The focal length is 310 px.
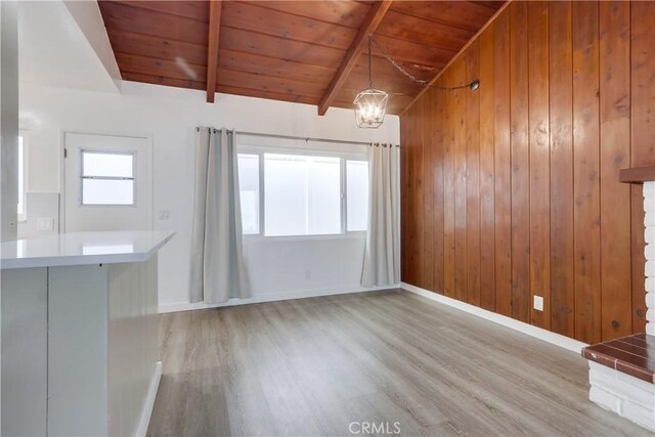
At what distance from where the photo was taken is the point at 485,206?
343 centimetres

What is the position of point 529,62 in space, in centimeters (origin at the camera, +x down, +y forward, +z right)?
(-146, 293, 189)

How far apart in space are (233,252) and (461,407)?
2.82 m

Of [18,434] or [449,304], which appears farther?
[449,304]

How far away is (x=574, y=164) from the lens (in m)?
2.58

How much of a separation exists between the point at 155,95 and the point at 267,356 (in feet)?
10.1

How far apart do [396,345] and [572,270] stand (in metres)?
1.60

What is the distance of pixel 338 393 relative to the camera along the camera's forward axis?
200 centimetres

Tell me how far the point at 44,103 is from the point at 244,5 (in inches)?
88.5

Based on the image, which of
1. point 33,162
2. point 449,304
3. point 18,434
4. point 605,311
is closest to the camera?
point 18,434

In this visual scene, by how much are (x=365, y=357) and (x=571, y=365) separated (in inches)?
60.1

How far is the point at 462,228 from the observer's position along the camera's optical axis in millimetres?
3723

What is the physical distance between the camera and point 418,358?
2475mm

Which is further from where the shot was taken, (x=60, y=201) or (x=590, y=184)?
(x=60, y=201)

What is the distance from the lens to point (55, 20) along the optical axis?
2064mm

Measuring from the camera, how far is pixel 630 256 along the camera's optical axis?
7.36 feet

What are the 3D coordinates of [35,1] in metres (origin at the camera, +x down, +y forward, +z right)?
(-1.30, 1.87, -1.75)

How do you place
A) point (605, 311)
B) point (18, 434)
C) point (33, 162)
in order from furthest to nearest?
point (33, 162), point (605, 311), point (18, 434)

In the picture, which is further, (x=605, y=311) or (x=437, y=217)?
(x=437, y=217)

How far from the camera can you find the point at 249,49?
3332 mm

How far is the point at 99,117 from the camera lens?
3344 millimetres

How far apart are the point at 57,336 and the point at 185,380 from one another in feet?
4.45

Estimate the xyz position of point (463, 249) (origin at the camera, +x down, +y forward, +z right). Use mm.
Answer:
(364, 3709, 1606)
